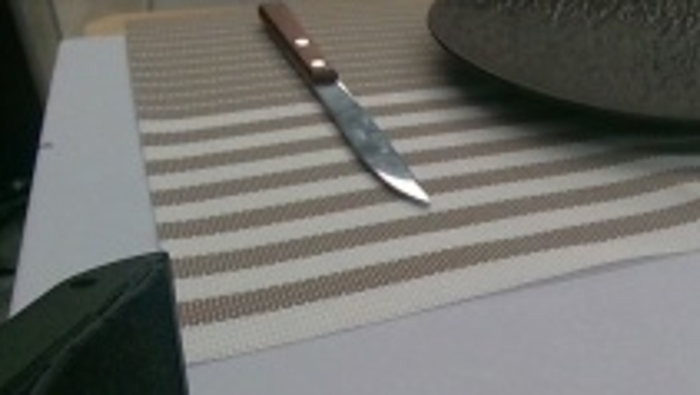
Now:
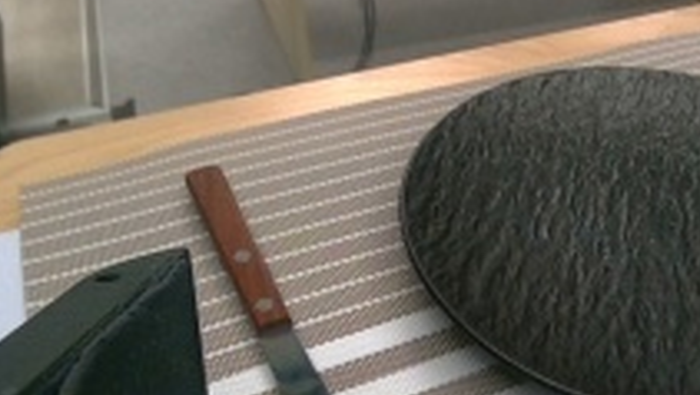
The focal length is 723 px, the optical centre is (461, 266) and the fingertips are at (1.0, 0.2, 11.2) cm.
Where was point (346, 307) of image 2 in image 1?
[383, 81]
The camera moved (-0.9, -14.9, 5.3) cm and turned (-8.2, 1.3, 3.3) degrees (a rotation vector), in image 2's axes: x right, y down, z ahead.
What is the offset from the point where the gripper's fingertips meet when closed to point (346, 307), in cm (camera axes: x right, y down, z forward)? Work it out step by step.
Match in image 1: (383, 81)
Lens distortion: small
Corrected for the turn = (383, 81) rotated by (8.2, -1.3, -3.3) degrees = (348, -29)
Disparity in y = -29 − 307 = -336 px
Pixels from centre = -29 − 266 = -295 px
Depth = (focal length × move down − pixels from centre × move ahead) ÷ disparity = (723 × (-14.9) − (-295) × 5.3) ÷ (-336) = (-10772.7 − (-1563.5)) ÷ (-336) = -9209.2 ÷ (-336) = 27.4 cm
Right of the camera = (x − centre x) × depth ÷ focal length = (346 − 461) × 27.4 ÷ 723 = -4.4 cm
Down from the camera = (y − centre y) × depth ÷ focal length = (307 − 266) × 27.4 ÷ 723 = 1.6 cm
Offset = (right, down, depth) − fingertips = (-4.4, 1.6, 27.4) − (1.0, 0.2, 11.2) = (-5.4, 1.4, 16.2) cm
Between the fingers? no
